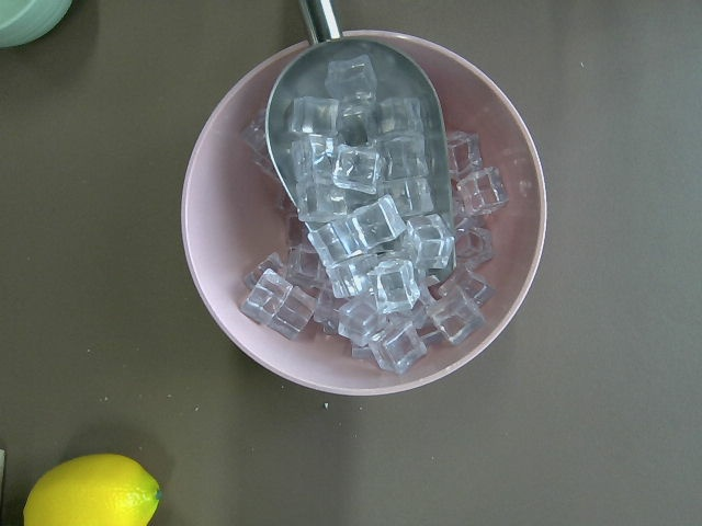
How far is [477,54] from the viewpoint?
1.208ft

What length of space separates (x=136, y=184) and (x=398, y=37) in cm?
23.5

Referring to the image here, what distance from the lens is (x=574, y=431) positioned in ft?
1.156

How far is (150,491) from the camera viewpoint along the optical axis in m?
0.353

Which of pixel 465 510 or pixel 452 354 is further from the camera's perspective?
pixel 465 510

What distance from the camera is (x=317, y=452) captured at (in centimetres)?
37.2

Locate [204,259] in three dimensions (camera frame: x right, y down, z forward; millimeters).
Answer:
(-86, -1, 295)

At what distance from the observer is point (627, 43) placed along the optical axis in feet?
1.169

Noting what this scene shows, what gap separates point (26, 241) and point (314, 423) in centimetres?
26.9

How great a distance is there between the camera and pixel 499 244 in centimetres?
31.5

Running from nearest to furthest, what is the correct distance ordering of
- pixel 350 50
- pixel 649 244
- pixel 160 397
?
pixel 350 50, pixel 649 244, pixel 160 397

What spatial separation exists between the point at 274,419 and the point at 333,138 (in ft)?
0.693

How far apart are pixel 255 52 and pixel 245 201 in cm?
13.1

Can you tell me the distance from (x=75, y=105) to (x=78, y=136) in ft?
0.082

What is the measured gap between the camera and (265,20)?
387mm

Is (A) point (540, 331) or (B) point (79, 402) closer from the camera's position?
(A) point (540, 331)

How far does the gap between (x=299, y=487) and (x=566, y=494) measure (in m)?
0.188

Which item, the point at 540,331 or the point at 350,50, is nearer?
the point at 350,50

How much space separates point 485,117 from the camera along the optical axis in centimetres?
29.1

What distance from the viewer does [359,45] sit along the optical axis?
273 mm

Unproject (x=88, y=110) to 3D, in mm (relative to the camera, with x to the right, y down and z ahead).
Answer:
(-209, -120, 400)

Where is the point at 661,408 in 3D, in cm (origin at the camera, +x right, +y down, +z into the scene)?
(21.2, 10.1, 34.7)

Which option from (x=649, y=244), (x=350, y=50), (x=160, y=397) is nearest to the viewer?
(x=350, y=50)
